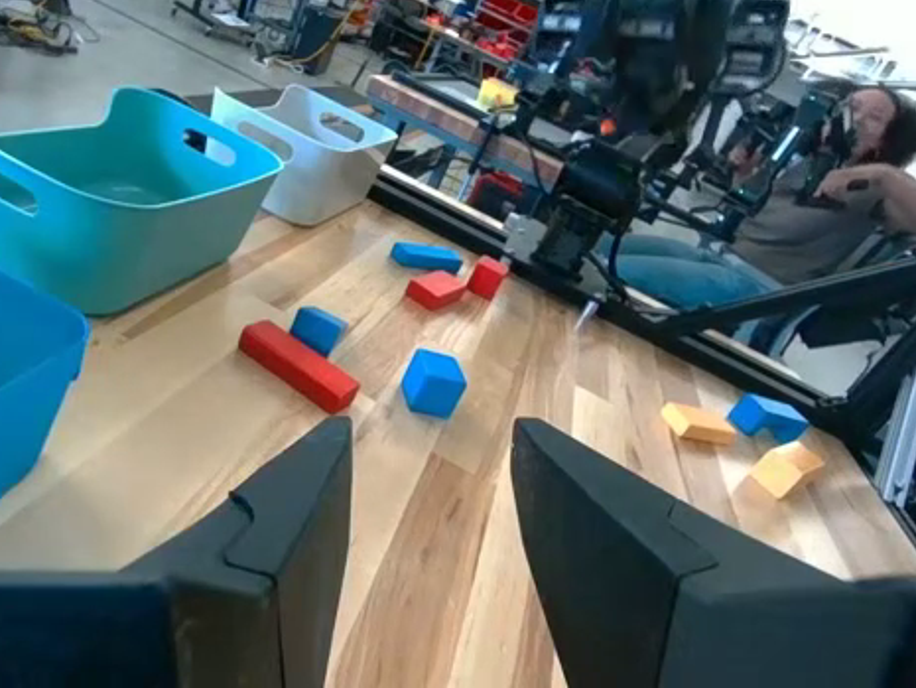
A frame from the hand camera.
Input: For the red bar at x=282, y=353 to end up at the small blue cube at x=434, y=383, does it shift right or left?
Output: right
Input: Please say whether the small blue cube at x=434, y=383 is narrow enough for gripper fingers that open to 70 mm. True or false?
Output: True.
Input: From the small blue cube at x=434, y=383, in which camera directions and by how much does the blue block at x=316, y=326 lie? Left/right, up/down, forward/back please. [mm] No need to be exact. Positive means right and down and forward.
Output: -75, -36, +12
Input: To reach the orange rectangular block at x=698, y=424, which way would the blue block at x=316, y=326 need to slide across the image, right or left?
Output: right
